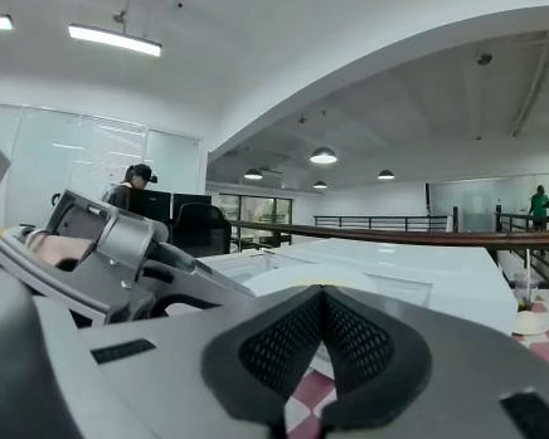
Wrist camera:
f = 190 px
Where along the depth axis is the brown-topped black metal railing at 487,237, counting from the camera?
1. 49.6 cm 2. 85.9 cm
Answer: 1. 49.6 cm
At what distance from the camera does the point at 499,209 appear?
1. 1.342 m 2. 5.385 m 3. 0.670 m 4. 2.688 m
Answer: 4. 2.688 m
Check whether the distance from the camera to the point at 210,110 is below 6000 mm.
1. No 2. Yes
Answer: 2. Yes
